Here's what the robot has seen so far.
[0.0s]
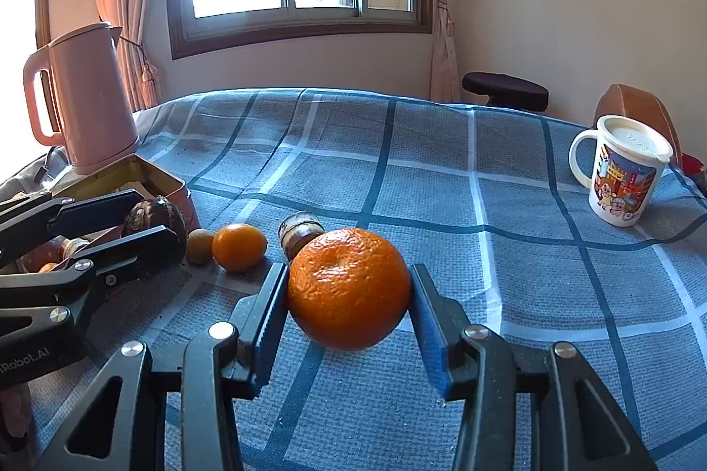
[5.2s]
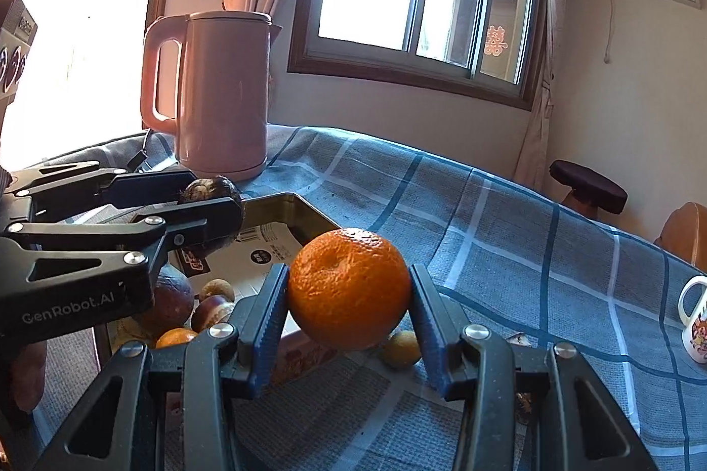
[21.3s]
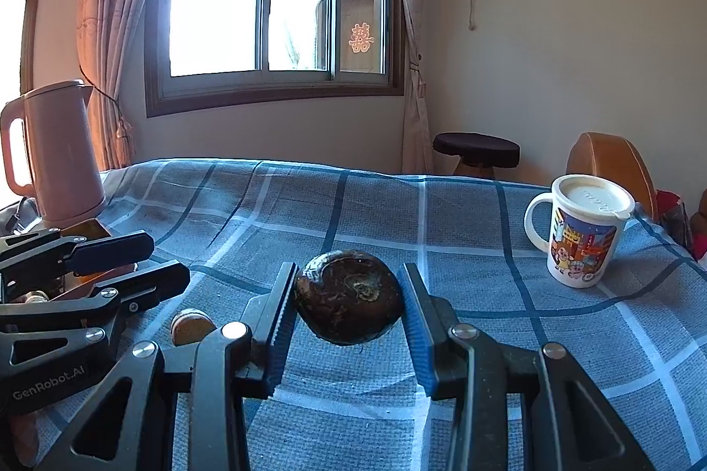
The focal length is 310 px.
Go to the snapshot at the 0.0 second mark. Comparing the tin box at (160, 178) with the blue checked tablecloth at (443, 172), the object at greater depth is the blue checked tablecloth.
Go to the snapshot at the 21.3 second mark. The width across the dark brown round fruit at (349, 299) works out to 1.5 in.
